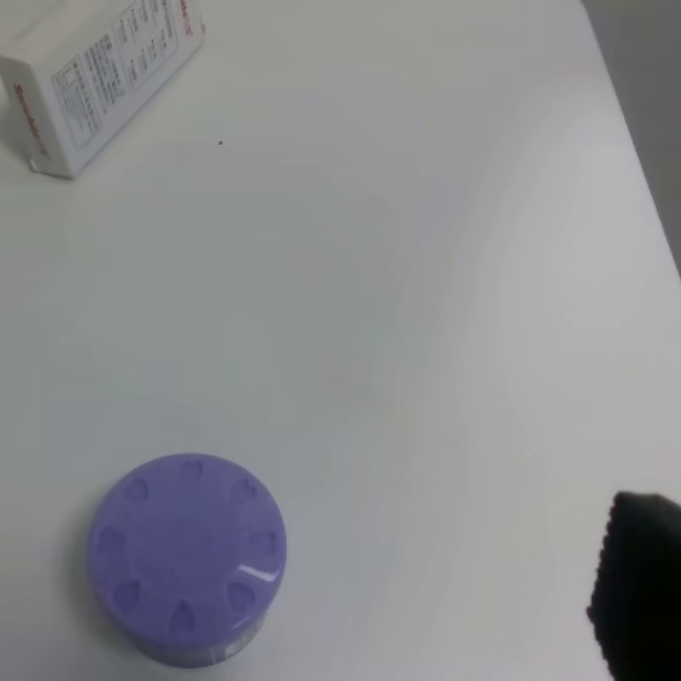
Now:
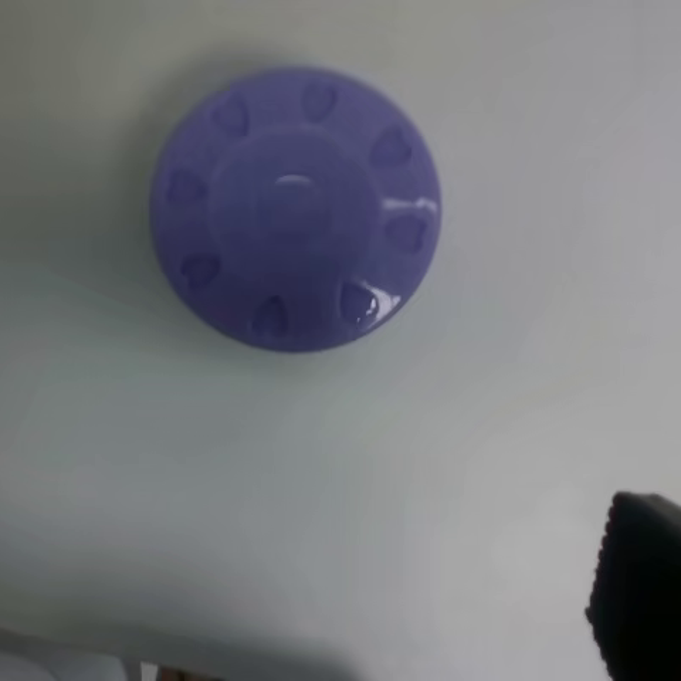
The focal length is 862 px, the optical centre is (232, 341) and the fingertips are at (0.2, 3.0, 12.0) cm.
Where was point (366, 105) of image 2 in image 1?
[222, 469]
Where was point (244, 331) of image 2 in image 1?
[164, 634]
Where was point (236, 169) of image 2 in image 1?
[143, 519]
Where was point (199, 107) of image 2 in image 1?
[114, 488]
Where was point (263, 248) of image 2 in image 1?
[168, 568]
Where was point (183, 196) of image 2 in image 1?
[109, 546]
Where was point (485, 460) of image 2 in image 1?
out of view
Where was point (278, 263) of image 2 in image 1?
[181, 576]
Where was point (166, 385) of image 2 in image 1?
out of view
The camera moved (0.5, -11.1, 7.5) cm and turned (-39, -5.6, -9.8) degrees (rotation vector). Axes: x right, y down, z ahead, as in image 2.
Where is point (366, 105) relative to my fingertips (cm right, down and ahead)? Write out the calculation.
Match in image 1: (222, 469)
Lens distortion: small
With the camera's turn undone = (222, 469) rotated by (39, 5.6, 9.8) degrees = (347, -162)
Parallax in y = -162 − 105 = -267 px
Pixels from centre = -162 − 341 = -503 px
Depth = (focal length × move down − pixels from centre × move ahead) / parallax = (862 × (-11.1) − (-503) × 7.5) / (-267) = (-9568.2 − (-3772.5)) / (-267) = -5795.7 / (-267) = 21.7 cm
Right of the camera = (x − centre x) × depth / focal length = (366 − 232) × 21.7 / 862 = 3.4 cm
Down from the camera = (y − centre y) × depth / focal length = (105 − 341) × 21.7 / 862 = -5.9 cm
From the fingertips = (right, down, depth) − fingertips = (3.4, -5.9, 21.7) − (0.2, 3.0, 12.0) = (3.2, -8.9, 9.7) cm
Is that point where the fingertips would close? no
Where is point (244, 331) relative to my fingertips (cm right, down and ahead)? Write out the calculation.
Match in image 1: (164, 634)
Lens distortion: small
With the camera's turn undone = (164, 634) rotated by (39, 5.6, 9.8) degrees = (254, 17)
Parallax in y = 17 − 331 = -314 px
Pixels from centre = 17 − 341 = -324 px
Depth = (focal length × move down − pixels from centre × move ahead) / parallax = (862 × (-11.1) − (-324) × 7.5) / (-314) = (-9568.2 − (-2430)) / (-314) = -7138.2 / (-314) = 22.7 cm
Right of the camera = (x − centre x) × depth / focal length = (244 − 232) × 22.7 / 862 = 0.3 cm
Down from the camera = (y − centre y) × depth / focal length = (331 − 341) × 22.7 / 862 = -0.3 cm
From the fingertips = (right, down, depth) − fingertips = (0.3, -0.3, 22.7) − (0.2, 3.0, 12.0) = (0.1, -3.3, 10.7) cm
Is that point where the fingertips would close? no
